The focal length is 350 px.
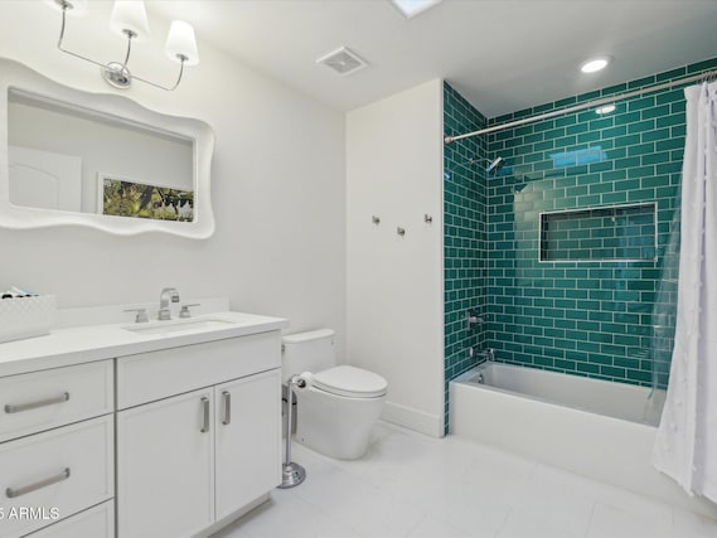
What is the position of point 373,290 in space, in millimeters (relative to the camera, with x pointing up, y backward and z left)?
(-167, -2738, -124)

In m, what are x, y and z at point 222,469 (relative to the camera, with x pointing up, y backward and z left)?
(-0.83, -1.48, 0.56)

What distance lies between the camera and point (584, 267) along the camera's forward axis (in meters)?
2.58

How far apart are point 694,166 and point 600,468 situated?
1.61m

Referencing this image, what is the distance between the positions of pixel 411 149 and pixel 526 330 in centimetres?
174

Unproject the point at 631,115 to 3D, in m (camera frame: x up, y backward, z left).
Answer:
(1.07, -2.36, -1.91)

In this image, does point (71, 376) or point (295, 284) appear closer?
point (71, 376)

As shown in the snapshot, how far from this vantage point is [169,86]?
6.16 ft

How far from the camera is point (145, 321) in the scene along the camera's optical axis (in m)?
1.68

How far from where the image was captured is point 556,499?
172 cm

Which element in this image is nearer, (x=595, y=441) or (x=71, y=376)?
(x=71, y=376)

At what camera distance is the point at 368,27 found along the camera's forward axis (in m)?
1.87

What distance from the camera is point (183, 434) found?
136cm

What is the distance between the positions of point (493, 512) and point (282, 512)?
100cm

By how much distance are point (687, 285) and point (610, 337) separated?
105 centimetres

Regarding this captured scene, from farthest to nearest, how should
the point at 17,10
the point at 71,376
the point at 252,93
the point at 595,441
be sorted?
the point at 252,93, the point at 595,441, the point at 17,10, the point at 71,376

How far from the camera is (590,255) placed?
2.56m

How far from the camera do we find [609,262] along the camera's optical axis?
2.47 metres

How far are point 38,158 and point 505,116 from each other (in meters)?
3.12

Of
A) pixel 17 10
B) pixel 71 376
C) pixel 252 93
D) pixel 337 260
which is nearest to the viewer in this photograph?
pixel 71 376

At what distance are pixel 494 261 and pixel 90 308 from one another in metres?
2.79

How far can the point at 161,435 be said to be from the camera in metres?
1.31
